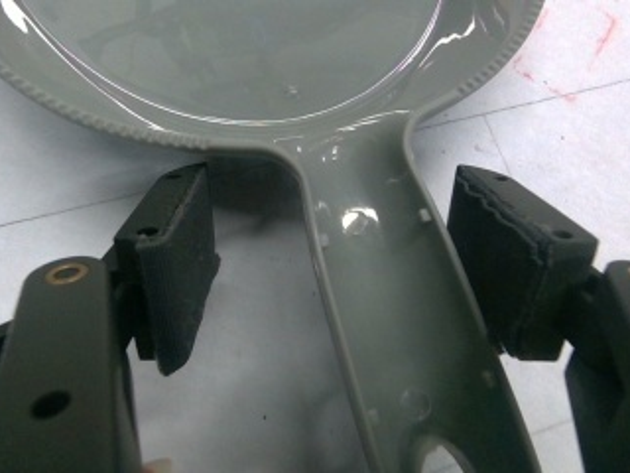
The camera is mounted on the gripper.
Give the depth of the point at (396, 347) relative to the camera. A rough figure will do. Roughly 8 centimeters
please estimate depth for the point at (154, 381)
A rough figure will do. Roughly 11 centimeters
what depth is the point at (613, 56) at
A rough figure will do. Roughly 15 centimeters
